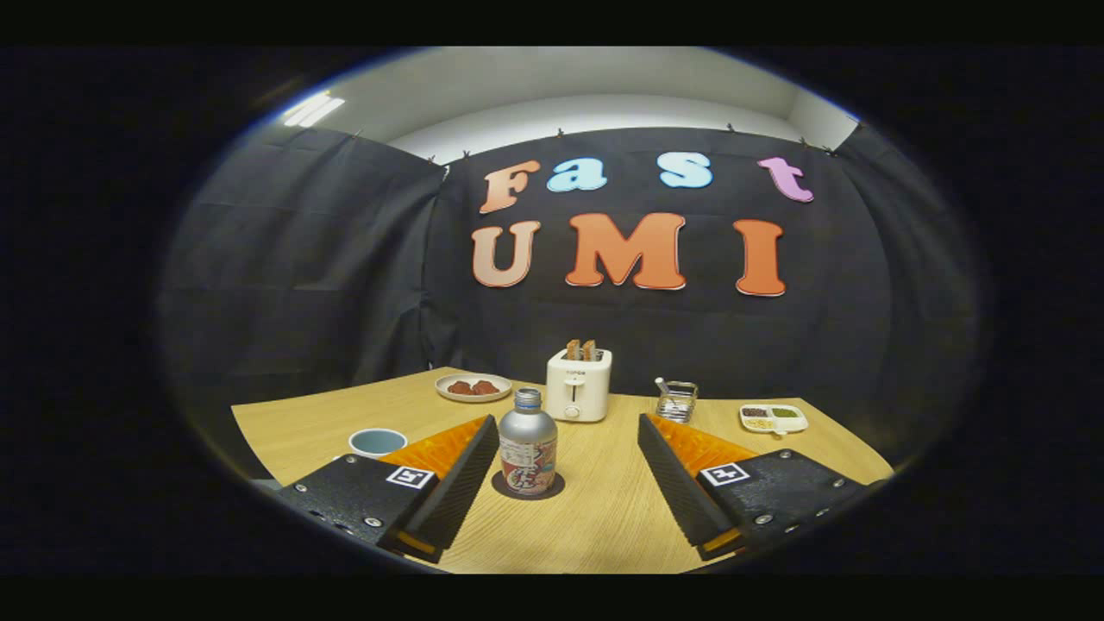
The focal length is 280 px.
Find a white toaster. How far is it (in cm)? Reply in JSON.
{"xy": [578, 386], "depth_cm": 55.5}
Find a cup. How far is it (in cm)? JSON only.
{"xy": [377, 442], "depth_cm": 27.5}
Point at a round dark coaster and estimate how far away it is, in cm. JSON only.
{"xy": [555, 486], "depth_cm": 32.7}
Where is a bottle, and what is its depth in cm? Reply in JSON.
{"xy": [527, 453], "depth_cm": 26.7}
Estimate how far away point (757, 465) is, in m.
0.065
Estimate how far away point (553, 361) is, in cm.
57.5
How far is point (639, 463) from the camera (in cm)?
39.1
